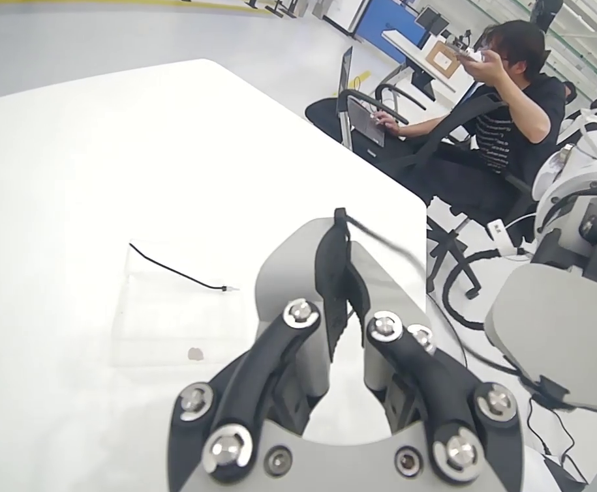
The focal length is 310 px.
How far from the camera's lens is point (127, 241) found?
1.062 feet

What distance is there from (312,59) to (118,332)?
3958mm

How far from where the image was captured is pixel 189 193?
404 mm

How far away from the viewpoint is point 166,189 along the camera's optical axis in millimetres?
392

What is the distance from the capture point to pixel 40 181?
326mm

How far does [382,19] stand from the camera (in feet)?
17.15

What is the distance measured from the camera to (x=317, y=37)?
438.3cm

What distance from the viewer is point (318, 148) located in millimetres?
647

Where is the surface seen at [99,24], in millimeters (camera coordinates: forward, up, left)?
(1919, 1319, 1192)

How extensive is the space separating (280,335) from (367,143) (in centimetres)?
123.8

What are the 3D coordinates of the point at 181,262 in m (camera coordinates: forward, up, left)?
(0.333, -0.017, 0.118)

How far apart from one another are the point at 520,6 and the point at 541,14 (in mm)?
3460

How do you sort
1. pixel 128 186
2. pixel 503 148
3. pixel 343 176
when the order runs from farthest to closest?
pixel 503 148
pixel 343 176
pixel 128 186

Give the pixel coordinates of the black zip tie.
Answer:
[385,242]

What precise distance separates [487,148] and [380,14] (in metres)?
5.63

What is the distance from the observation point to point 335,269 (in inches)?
4.17

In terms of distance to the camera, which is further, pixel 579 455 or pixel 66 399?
pixel 579 455

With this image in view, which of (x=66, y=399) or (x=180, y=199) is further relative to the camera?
(x=180, y=199)
